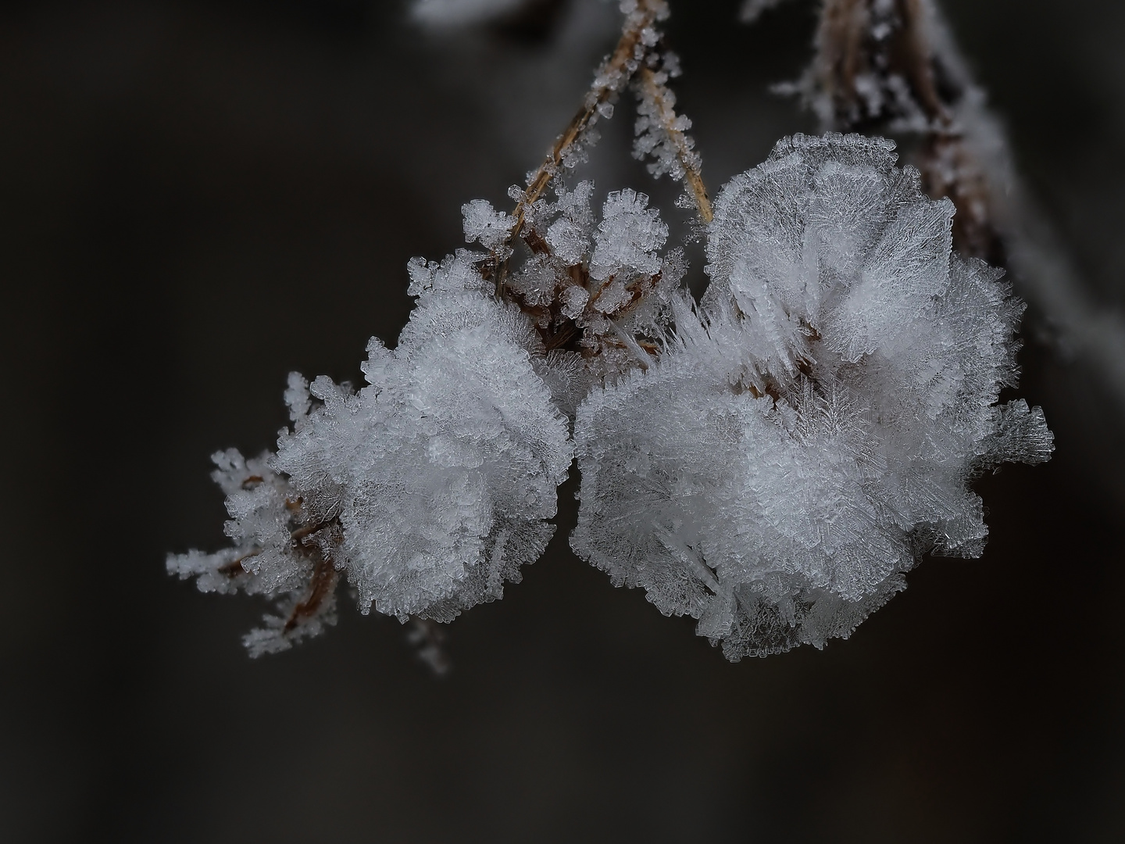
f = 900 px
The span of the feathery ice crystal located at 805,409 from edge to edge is 1.9 centimeters.
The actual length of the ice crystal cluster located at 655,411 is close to 3.4 centimeters.
